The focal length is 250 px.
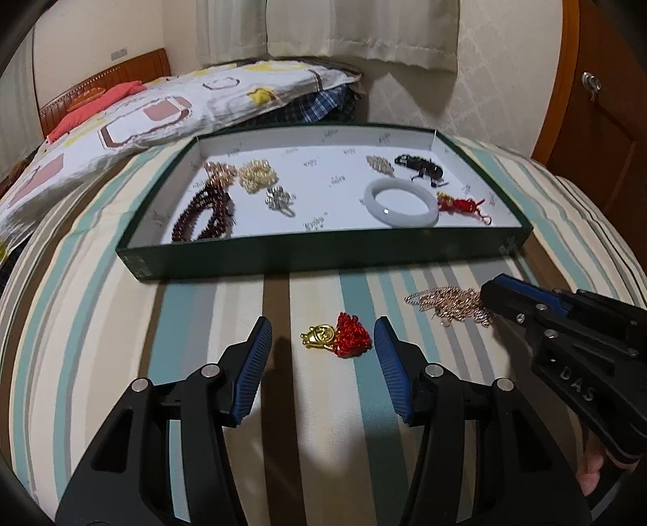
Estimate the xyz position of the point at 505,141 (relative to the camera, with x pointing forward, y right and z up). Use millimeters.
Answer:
(621, 630, 417)

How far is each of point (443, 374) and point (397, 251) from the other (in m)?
0.099

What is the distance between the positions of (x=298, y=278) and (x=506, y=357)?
152mm

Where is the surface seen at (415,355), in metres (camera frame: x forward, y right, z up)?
(0.087, 0.035, -0.036)

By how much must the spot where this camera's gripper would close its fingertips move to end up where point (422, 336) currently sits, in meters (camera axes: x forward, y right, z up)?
(0.007, 0.059, -0.010)

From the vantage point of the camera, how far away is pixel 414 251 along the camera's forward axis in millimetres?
162

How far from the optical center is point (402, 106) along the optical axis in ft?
2.609

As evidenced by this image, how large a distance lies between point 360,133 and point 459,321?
260mm

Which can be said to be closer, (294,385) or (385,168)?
(294,385)

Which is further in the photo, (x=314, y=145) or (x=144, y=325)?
(x=314, y=145)

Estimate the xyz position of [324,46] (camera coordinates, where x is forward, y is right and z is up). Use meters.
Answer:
(0.684, 0.003, 0.813)

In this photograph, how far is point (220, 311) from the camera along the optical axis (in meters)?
0.145

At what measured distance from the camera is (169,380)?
112 mm

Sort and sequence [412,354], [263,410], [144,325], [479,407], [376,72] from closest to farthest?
[479,407] → [412,354] → [263,410] → [144,325] → [376,72]

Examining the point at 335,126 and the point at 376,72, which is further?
the point at 376,72

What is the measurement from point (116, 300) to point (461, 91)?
1.002 meters

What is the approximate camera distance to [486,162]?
0.307m

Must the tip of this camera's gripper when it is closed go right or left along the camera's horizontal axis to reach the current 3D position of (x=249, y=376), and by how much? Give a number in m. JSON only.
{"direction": "left", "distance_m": 0.027}

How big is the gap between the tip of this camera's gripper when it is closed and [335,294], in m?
0.031

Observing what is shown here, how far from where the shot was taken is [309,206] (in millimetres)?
214

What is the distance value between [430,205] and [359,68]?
919 millimetres

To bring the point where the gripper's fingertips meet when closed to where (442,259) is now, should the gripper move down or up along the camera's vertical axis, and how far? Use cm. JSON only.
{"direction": "up", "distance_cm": 3.6}

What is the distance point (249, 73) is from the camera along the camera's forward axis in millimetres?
672

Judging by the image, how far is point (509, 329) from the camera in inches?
5.37

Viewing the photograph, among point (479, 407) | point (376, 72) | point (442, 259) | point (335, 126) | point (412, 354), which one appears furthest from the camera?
point (376, 72)

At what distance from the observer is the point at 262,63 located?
821 mm

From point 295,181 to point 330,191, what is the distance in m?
0.040
